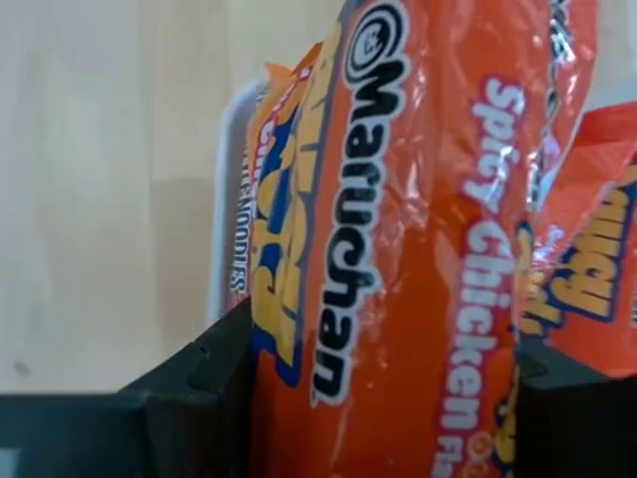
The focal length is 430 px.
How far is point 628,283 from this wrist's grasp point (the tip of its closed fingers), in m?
0.130

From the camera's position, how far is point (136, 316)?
0.670 feet

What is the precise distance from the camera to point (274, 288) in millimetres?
74

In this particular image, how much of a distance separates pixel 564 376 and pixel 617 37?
33.6 cm

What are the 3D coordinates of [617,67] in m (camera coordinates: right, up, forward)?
(0.205, 0.118, 0.303)

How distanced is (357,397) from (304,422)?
10 millimetres

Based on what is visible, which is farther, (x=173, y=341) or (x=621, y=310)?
(x=173, y=341)

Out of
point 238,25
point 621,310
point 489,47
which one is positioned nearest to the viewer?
point 489,47

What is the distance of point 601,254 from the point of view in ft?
0.580

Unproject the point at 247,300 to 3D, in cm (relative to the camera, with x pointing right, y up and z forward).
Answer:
(-1.5, -1.3, 9.3)

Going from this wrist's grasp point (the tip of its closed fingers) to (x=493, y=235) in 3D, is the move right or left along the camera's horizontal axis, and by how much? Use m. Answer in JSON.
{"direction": "right", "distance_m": 0.017}

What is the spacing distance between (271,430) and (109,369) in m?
0.162

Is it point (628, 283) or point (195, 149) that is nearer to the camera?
point (628, 283)

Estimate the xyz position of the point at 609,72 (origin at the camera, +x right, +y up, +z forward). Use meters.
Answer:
(0.198, 0.114, 0.301)

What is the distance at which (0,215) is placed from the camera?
7.53 inches

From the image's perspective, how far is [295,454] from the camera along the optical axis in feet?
0.208

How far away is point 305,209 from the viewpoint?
0.068 meters

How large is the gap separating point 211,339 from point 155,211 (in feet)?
0.501

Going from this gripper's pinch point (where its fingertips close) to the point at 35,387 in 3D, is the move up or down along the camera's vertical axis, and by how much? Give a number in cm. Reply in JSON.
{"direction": "down", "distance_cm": 4.9}

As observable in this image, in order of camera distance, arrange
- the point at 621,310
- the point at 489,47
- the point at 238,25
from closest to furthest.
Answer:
the point at 489,47, the point at 621,310, the point at 238,25

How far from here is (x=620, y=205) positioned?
0.578ft

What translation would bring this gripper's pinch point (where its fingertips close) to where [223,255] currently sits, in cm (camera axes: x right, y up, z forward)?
(-5.4, 1.0, 10.8)

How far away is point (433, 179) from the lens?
5.8 cm

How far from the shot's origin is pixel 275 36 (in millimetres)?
237

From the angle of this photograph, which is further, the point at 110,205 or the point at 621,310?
the point at 110,205
